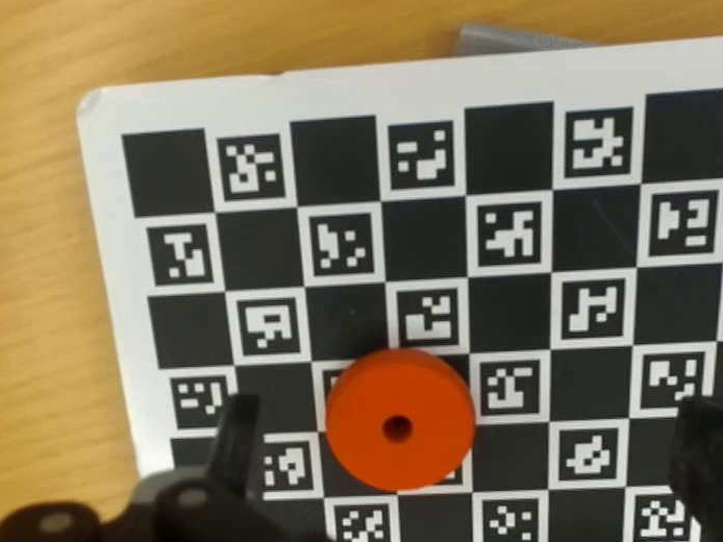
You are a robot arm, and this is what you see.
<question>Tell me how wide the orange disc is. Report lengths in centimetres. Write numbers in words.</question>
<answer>Four centimetres.</answer>
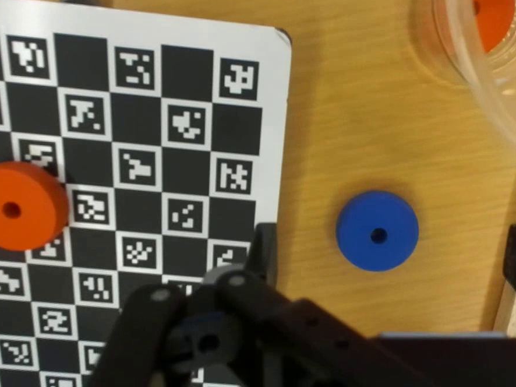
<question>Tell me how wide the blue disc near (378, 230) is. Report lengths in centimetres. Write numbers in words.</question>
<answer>Four centimetres.</answer>
